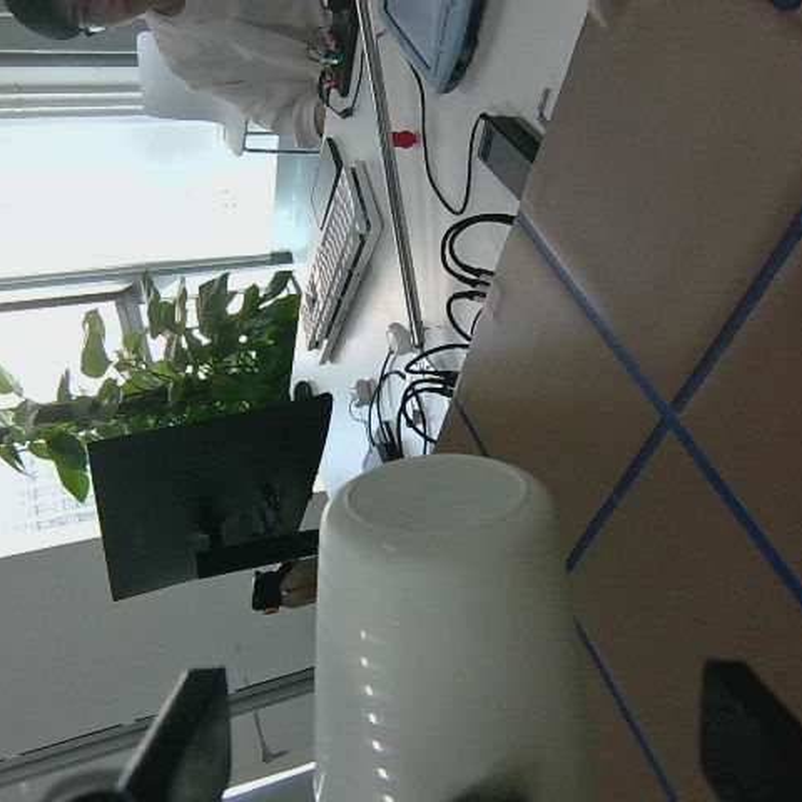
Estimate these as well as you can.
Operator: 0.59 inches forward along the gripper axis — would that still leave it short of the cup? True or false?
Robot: true
